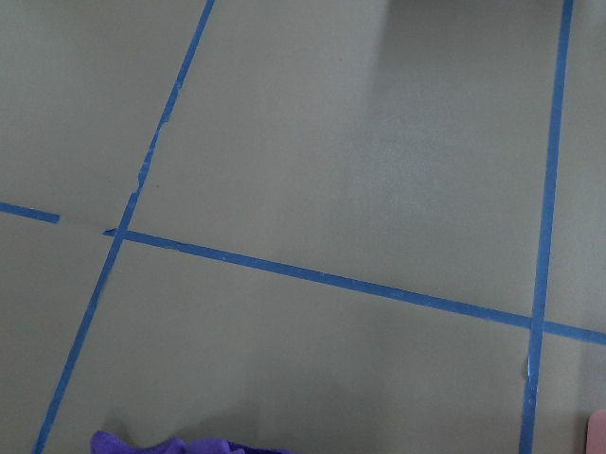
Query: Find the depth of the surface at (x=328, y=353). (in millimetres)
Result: 385 mm
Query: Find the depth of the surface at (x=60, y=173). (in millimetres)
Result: 468 mm
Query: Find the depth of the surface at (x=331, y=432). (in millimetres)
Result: 365 mm
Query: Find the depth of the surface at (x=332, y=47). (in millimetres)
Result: 483 mm
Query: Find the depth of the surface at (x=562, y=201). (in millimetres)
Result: 405 mm
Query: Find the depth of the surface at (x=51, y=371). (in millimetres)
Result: 404 mm
